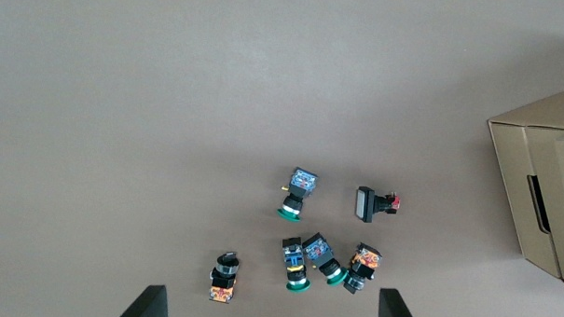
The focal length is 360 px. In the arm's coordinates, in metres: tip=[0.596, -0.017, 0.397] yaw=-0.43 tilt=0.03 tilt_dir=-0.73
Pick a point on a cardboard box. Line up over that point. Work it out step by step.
Cardboard box: pixel (545, 139)
Where the gripper would land: (282, 170)
Error right in the image ≈ 0.322 m
Error up in the image ≈ 0.053 m
Image right, in the arm's axes = (cos(yaw), sin(yaw)) = (cos(-0.43), sin(-0.43)) = (0.909, -0.417)
Image up, in the arm's axes = (-sin(yaw), cos(yaw)) = (0.417, 0.909)
Move = error right × image right + error up × image up = 0.322 × (0.909, -0.417) + 0.053 × (0.417, 0.909) = (0.315, -0.086) m
New position = tip + move = (0.596, -0.017) + (0.315, -0.086) = (0.911, -0.103) m
Length of the move = √(0.315² + (-0.086)²) = 0.327 m
Lined up before moving (within 0.02 m)? 0.327 ≥ 0.02, so no
